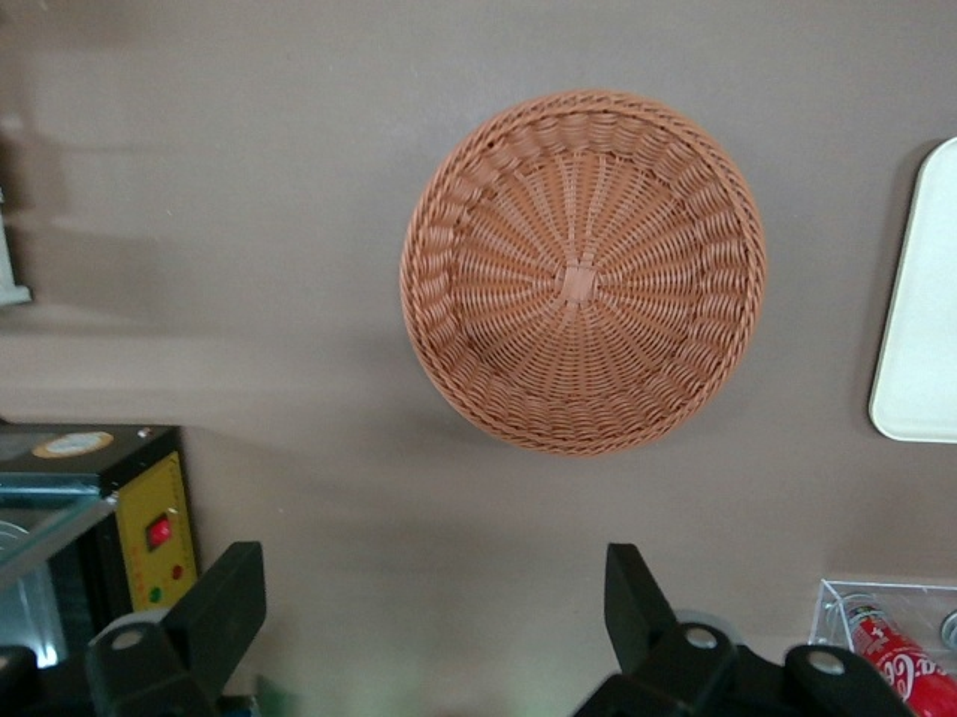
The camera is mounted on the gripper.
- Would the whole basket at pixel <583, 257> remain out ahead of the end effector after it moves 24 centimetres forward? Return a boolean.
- True
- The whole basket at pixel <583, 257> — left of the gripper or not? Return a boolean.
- False
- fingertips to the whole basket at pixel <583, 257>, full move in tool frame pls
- Right 10.2 centimetres / up 8.9 centimetres / forward 36.0 centimetres
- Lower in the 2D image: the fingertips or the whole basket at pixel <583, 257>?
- The fingertips
